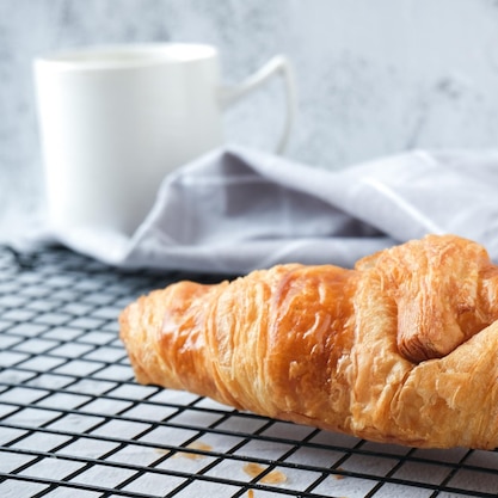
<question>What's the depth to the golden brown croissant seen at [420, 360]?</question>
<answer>45.7 cm</answer>
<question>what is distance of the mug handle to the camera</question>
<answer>68.2 cm</answer>
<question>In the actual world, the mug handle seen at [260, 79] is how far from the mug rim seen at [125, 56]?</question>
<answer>5.9 cm</answer>
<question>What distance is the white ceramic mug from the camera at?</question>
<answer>64.0 cm</answer>
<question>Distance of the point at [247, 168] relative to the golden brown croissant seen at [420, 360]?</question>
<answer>20.5 cm</answer>
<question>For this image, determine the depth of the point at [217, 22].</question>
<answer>76.9 cm</answer>
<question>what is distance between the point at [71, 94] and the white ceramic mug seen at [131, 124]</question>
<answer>2.7 cm</answer>
